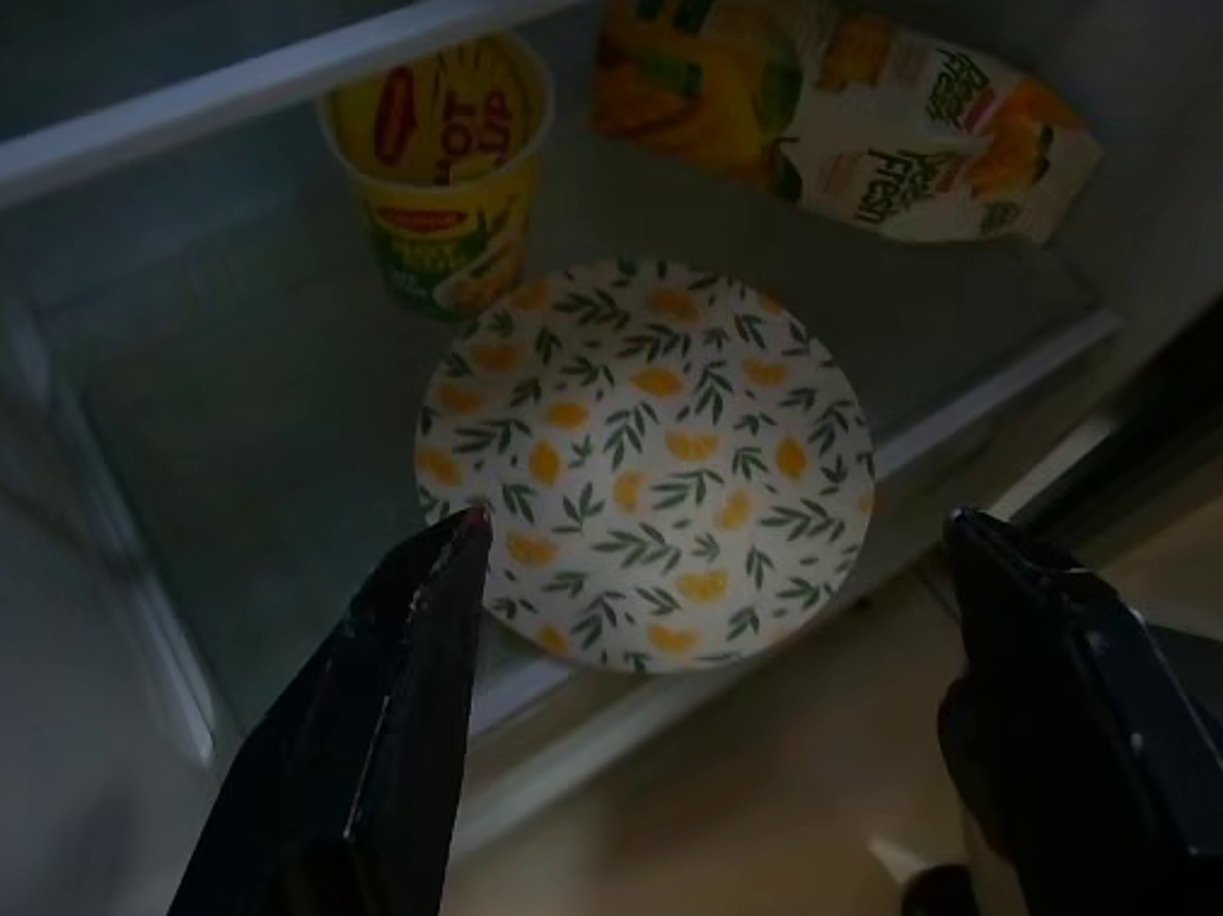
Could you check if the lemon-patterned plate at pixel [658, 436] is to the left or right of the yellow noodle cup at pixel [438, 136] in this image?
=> Right.
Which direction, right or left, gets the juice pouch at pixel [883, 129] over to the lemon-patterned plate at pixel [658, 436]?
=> Left.
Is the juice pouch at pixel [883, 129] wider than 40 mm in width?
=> Yes.
